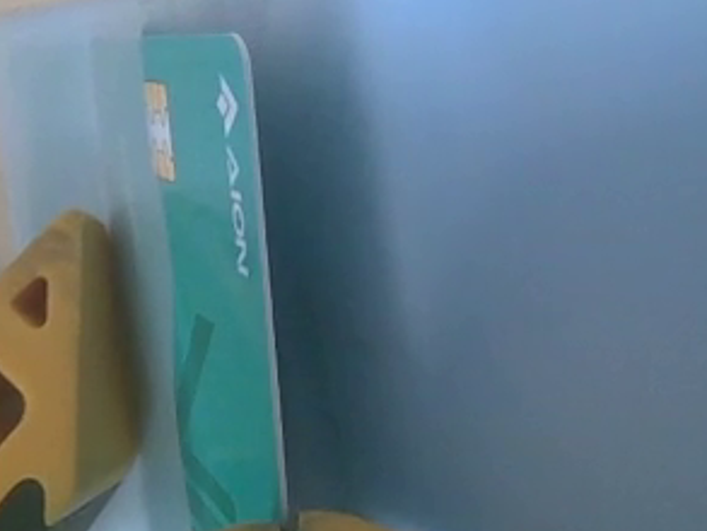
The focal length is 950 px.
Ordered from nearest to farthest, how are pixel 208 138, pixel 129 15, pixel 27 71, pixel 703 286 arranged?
pixel 703 286 → pixel 208 138 → pixel 129 15 → pixel 27 71

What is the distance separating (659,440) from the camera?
83 mm

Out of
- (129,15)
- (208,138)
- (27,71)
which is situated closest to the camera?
(208,138)

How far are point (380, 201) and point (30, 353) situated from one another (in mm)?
48

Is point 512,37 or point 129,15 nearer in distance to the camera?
point 512,37

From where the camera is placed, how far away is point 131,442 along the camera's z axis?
0.13 meters

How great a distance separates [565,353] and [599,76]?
0.082ft

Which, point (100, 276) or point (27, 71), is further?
point (27, 71)

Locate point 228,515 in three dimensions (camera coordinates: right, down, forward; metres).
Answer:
(-0.014, 0.028, 0.109)

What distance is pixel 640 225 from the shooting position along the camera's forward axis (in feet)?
0.26

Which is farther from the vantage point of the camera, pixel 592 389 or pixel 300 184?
pixel 300 184

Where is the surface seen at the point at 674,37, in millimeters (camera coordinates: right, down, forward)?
(24, -17, 73)

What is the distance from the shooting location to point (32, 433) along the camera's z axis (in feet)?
0.37

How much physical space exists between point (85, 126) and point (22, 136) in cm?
2.9

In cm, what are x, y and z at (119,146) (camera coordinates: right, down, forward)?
(-3.2, -1.6, 12.6)

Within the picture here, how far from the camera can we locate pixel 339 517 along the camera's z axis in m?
0.09

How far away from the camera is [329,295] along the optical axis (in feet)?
0.36

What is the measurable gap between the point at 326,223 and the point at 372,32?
2.3cm

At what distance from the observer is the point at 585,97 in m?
0.08

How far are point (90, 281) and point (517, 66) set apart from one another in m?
0.07

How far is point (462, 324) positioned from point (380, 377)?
16mm

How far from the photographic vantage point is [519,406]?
0.09 m

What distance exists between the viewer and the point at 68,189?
0.14 metres
